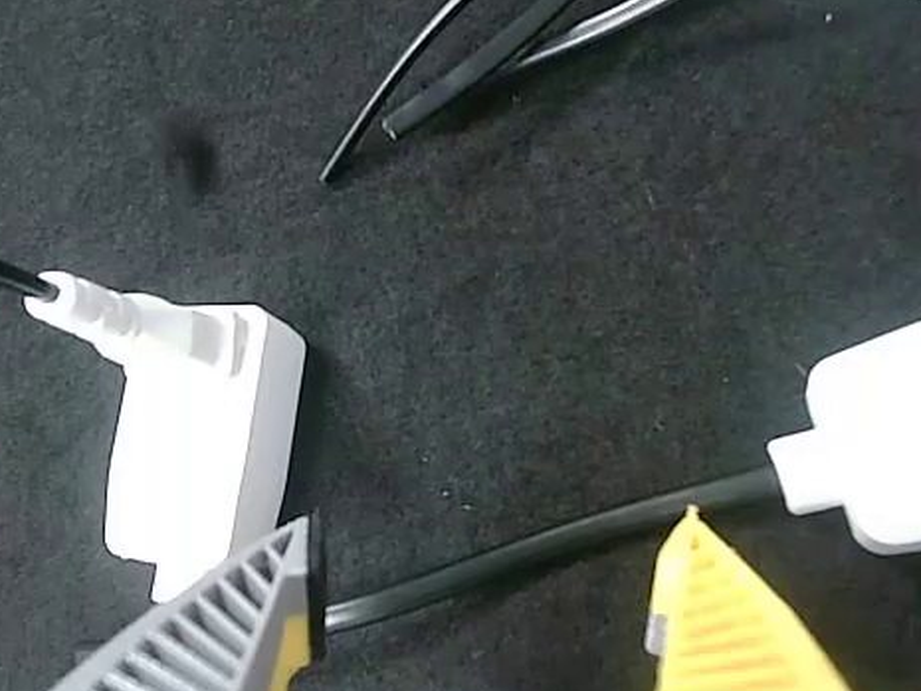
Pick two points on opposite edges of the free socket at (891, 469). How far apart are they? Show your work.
Real size ≈ 3.1 cm
Endpoints: (891, 333), (891, 555)
Size in pixels = 555 − 333 = 222 px
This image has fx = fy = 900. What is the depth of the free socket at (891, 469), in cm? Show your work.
Distance = focal length × real size ÷ size in pixels = 900 × 3.1 ÷ 222 = 12.6 cm
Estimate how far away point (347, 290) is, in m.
0.180
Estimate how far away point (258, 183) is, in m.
0.195
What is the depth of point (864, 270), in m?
0.145
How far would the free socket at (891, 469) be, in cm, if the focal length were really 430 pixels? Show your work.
Distance = focal length × real size ÷ size in pixels = 430 × 3.1 ÷ 222 = 6.0 cm
